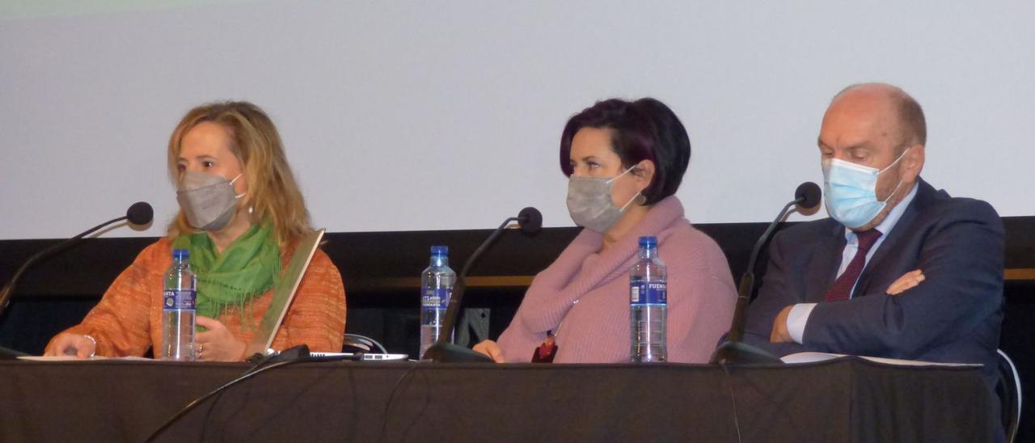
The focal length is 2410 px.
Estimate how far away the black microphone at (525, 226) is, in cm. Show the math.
Opposite edges: (525, 207), (459, 362)
Physical size parallel to the image plane ~ 27.5 cm
Apparent size = sqrt((525 - 459)**2 + (362 - 207)**2) = 168 px
Depth = focal length * physical size / apparent size = 2410 * 27.5 / 168 = 394.5 cm
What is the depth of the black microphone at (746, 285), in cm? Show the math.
Opposite edges: (807, 182), (741, 363)
Physical size parallel to the image plane ~ 29.0 cm
Apparent size = sqrt((807 - 741)**2 + (363 - 182)**2) = 193 px
Depth = focal length * physical size / apparent size = 2410 * 29.0 / 193 = 362.1 cm
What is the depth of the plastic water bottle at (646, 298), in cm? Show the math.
Opposite edges: (648, 235), (648, 362)
Physical size parallel to the image plane ~ 25.9 cm
Apparent size = 362 - 235 = 127 px
Depth = focal length * physical size / apparent size = 2410 * 25.9 / 127 = 491.5 cm
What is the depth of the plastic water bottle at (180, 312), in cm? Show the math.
Opposite edges: (180, 248), (177, 361)
Physical size parallel to the image plane ~ 22.8 cm
Apparent size = sqrt((180 - 177)**2 + (361 - 248)**2) = 113 px
Depth = focal length * physical size / apparent size = 2410 * 22.8 / 113 = 486.3 cm
